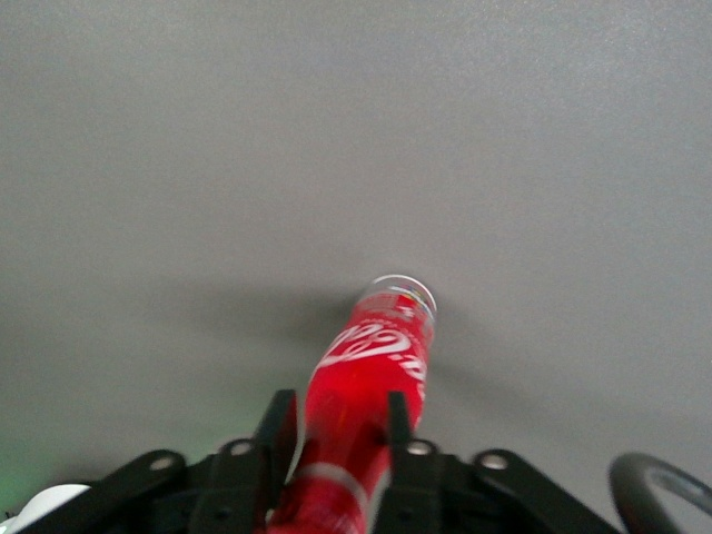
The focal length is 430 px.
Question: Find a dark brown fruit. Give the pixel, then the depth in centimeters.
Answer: There isn't a dark brown fruit in this view.

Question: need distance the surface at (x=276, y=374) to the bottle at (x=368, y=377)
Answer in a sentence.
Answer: It comes to 17.7 cm.

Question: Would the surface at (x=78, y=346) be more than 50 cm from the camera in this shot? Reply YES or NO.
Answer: NO

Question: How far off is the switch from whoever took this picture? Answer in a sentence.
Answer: I'd need a view that shows the switch, and this one doesn't.

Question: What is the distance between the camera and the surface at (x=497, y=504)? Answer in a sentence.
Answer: It's about 9.1 cm away.

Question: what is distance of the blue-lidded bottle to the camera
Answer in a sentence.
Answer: I can't tell, because I don't see any blue-lidded bottle.

